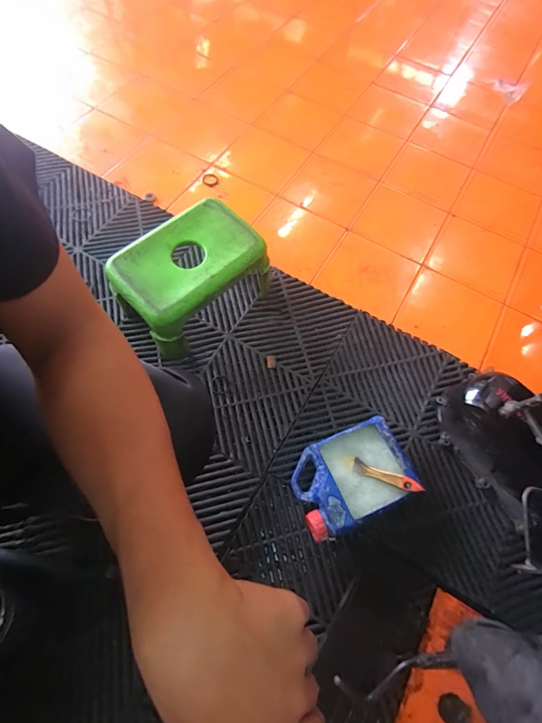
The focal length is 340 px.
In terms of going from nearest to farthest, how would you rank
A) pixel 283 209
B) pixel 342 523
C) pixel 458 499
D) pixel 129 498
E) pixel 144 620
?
1. pixel 144 620
2. pixel 129 498
3. pixel 342 523
4. pixel 458 499
5. pixel 283 209

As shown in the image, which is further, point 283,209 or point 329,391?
point 283,209

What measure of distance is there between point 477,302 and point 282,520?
0.619 m

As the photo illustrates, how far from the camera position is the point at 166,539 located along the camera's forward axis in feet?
0.629

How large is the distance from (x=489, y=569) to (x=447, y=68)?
4.982ft

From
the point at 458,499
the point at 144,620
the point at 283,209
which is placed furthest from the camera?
the point at 283,209

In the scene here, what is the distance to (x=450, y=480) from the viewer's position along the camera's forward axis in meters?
0.616

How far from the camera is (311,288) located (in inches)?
29.73

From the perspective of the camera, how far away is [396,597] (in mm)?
533

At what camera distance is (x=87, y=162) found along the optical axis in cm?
84.5

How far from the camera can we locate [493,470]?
0.572m

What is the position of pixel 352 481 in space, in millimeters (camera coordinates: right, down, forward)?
(134, 196, 557)

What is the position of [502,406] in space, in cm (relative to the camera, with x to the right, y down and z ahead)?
(36.4, 7.1, 53.6)

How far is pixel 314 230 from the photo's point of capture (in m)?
0.841

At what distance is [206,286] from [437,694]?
27.65 inches

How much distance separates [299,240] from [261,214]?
0.116m

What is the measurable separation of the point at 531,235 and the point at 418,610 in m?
0.977

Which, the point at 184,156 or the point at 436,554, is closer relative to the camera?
the point at 436,554

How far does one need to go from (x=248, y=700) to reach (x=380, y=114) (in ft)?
4.765

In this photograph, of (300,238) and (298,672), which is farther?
(300,238)

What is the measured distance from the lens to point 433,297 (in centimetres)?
76.7

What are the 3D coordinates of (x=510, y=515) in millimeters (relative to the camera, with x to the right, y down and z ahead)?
(404, 259, 574)

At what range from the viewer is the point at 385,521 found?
1.905 feet
